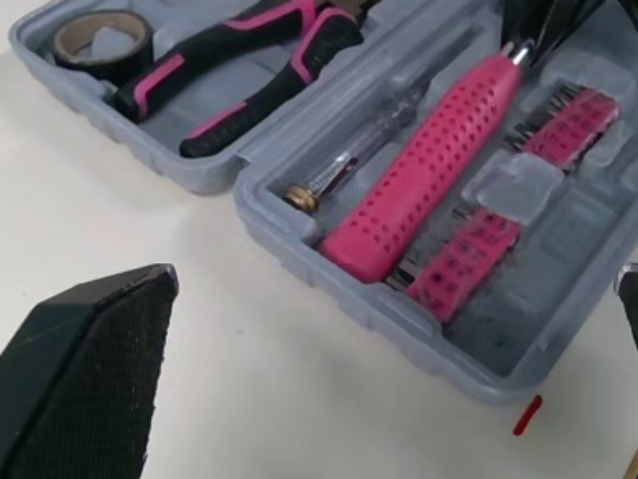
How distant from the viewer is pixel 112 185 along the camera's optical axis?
0.835 ft

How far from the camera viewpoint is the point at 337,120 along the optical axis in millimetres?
251

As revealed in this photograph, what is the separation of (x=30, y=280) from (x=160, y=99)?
8.9cm

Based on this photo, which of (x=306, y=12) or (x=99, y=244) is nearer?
(x=99, y=244)

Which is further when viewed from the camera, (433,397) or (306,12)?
(306,12)

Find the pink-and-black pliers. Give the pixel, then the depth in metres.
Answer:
(216, 43), 0.279 metres

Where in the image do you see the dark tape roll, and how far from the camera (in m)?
[97,38], 0.287 m

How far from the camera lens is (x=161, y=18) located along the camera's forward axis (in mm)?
301

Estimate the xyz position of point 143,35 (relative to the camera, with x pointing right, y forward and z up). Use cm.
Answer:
(-7.6, 28.5, 8.9)

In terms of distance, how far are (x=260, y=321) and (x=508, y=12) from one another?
154 mm

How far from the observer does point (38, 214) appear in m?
0.246

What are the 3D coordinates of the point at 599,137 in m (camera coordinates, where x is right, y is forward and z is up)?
(0.111, 0.252, 0.040)

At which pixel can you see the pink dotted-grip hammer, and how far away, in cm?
(428, 163), 23.8 cm

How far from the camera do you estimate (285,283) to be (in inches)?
9.14

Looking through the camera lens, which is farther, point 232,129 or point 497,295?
point 232,129

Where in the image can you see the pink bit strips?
(466, 265)

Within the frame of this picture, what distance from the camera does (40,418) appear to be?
62 mm

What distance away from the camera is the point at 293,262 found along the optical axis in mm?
223

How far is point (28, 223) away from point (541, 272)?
0.189 metres

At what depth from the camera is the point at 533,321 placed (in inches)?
8.58
